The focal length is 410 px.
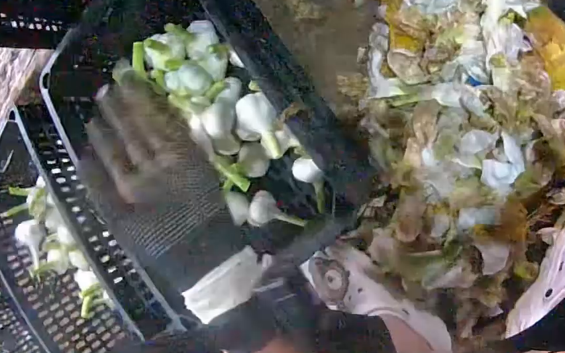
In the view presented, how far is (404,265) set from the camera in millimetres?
576

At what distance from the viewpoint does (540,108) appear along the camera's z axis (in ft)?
1.694

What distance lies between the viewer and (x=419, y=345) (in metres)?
0.528

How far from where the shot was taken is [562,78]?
19.68 inches

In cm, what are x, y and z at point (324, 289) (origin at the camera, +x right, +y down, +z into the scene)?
(5.9, 17.1, 60.1)

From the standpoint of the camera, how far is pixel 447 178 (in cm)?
51.9

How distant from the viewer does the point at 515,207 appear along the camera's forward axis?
0.530 m

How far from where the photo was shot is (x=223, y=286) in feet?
0.907

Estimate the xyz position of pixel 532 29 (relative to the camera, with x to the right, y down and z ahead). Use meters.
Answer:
(0.366, -0.228, 0.502)

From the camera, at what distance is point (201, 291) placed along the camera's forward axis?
0.914 ft

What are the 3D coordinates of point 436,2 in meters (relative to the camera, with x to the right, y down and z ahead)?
(0.214, -0.260, 0.530)

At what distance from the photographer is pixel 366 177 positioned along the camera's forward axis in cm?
58.7
